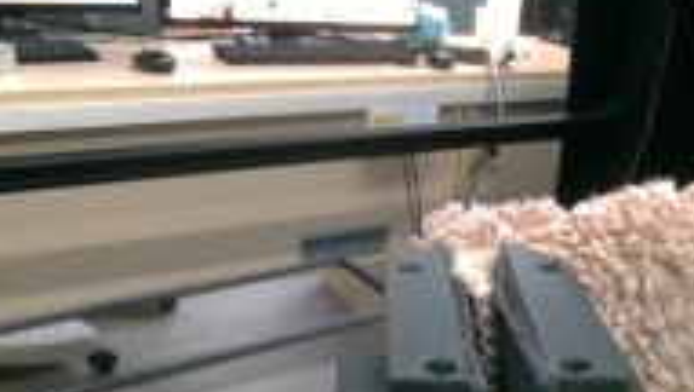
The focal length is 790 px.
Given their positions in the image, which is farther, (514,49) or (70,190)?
(514,49)

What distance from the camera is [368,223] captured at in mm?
1718

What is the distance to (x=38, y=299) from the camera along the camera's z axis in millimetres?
1408

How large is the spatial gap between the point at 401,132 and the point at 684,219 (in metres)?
1.119

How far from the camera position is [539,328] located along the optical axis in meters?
0.082

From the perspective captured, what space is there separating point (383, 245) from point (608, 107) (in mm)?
562

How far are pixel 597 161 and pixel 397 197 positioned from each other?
0.430 meters

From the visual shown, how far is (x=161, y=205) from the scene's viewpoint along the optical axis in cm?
147.2

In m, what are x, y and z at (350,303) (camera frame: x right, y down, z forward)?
(0.013, 0.308, 2.242)

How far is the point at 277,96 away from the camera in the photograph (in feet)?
4.829

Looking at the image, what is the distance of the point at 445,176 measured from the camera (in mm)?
1738

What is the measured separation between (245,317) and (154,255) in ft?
2.273

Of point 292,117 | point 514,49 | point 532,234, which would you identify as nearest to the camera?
point 532,234

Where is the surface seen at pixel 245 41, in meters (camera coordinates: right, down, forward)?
(-0.219, -0.333, 1.774)

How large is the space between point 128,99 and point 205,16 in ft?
1.627

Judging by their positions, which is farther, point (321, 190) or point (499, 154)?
point (499, 154)

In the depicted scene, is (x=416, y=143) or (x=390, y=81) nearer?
(x=416, y=143)

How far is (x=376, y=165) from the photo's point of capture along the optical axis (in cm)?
167.7

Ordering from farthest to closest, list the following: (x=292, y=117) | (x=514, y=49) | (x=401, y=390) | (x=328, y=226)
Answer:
1. (x=514, y=49)
2. (x=328, y=226)
3. (x=292, y=117)
4. (x=401, y=390)

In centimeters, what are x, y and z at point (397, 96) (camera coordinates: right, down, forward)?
(10.4, -19.8, 160.5)

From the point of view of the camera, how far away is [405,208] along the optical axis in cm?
175.4

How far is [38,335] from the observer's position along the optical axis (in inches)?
69.85

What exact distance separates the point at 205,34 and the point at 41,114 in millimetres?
634
